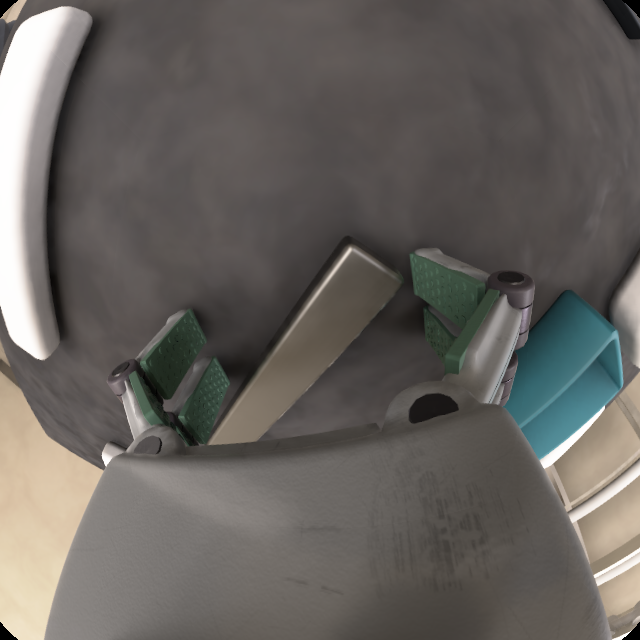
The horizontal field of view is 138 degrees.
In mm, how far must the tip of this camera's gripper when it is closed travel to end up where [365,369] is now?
47

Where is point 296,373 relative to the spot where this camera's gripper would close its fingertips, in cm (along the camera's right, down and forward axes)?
(-0.8, 2.5, 0.2)

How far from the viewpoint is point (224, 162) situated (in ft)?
0.286

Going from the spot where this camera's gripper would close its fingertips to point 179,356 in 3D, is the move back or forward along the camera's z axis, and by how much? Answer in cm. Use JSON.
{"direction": "back", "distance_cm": 2.4}

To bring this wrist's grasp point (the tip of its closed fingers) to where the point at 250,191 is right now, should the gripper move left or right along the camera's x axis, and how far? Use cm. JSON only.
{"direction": "left", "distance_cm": 2.4}

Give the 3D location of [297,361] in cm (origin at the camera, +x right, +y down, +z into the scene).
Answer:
(-1.1, 2.0, 12.6)

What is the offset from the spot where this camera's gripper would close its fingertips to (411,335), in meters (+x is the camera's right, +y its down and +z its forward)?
(0.054, 0.006, 0.009)

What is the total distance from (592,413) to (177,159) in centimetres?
34.3

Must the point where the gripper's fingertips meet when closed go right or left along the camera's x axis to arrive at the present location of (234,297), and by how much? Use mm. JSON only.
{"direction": "left", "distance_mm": 37}

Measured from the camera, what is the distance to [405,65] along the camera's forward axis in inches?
2.53

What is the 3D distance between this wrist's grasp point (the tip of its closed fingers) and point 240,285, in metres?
0.039

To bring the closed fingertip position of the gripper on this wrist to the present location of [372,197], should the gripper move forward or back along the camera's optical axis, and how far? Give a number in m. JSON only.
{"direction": "back", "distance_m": 0.032}

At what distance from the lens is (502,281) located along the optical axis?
0.212ft

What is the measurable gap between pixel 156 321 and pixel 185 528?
0.427 feet

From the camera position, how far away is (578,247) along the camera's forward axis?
0.104 meters

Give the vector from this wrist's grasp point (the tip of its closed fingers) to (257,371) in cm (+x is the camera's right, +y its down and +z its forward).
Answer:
(-2.8, 2.4, 0.3)

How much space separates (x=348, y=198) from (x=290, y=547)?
10.7 centimetres

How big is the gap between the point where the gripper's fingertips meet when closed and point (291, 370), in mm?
25

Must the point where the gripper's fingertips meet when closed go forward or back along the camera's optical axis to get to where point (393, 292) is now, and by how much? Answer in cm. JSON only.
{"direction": "back", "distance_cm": 2.3}

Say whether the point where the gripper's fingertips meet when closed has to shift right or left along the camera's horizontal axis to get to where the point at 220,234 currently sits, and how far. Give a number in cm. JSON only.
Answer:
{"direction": "left", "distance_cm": 3.9}
